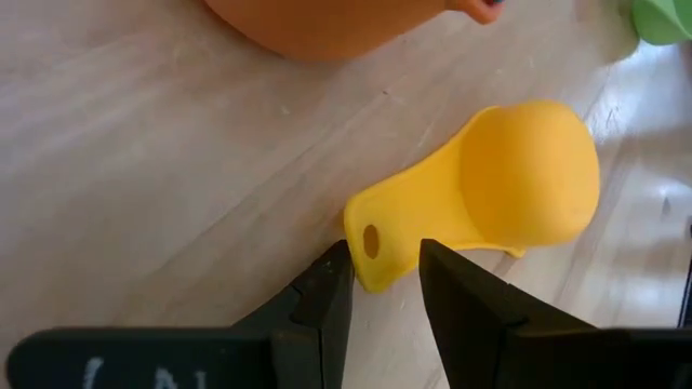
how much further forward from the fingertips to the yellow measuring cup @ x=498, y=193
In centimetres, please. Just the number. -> 2.7
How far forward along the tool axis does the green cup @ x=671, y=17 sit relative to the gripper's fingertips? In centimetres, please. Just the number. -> 21.5
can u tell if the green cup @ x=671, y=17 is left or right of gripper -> right
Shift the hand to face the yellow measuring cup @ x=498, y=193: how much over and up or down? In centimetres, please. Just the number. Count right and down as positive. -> 4.6, -1.2
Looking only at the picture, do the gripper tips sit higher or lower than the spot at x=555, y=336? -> higher
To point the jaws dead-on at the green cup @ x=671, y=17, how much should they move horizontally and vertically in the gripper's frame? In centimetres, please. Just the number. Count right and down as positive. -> 24.8, -9.6
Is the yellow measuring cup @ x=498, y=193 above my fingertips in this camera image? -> yes
